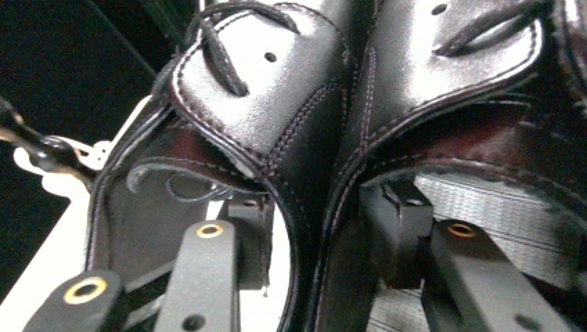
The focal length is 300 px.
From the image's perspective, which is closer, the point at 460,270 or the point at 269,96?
the point at 460,270

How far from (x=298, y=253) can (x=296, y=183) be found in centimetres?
1.8

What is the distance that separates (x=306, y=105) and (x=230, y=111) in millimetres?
25

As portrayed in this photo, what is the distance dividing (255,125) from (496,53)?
0.177ft

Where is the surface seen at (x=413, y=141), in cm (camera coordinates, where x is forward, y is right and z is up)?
(6.5, 2.6, 0.5)

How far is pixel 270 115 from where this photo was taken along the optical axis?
7.8 centimetres

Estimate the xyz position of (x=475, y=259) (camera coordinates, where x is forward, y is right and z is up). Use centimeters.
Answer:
(6.1, 3.7, -1.9)

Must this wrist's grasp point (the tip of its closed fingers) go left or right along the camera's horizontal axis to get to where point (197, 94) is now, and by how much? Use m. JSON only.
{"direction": "left", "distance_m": 0.031}

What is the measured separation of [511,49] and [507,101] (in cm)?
1.0

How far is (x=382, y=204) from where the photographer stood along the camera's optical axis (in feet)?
0.264

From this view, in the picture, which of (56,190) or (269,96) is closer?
(269,96)

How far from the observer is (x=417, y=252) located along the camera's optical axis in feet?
0.251

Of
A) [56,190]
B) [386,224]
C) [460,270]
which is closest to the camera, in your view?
[460,270]

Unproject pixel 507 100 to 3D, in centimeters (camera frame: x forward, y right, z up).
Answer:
(6.0, 4.3, 1.3)

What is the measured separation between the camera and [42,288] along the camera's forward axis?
361 millimetres

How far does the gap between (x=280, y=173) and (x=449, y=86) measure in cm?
4.1

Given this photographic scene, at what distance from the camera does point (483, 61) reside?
0.061 metres

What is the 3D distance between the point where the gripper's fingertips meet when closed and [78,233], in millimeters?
411

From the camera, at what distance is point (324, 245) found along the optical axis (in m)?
0.080

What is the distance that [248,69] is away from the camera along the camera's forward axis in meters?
0.083

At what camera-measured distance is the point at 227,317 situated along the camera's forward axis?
48mm

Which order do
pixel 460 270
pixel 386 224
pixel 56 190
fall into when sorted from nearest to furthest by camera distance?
pixel 460 270, pixel 386 224, pixel 56 190

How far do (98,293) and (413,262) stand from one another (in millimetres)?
71

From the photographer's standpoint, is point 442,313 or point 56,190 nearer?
point 442,313

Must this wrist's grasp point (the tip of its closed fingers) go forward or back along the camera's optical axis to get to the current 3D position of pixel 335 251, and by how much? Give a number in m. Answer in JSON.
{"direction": "back", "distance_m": 0.031}

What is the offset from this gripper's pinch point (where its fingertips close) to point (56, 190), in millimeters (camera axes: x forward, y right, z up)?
(232, -282, -22)

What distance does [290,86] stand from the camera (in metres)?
0.087
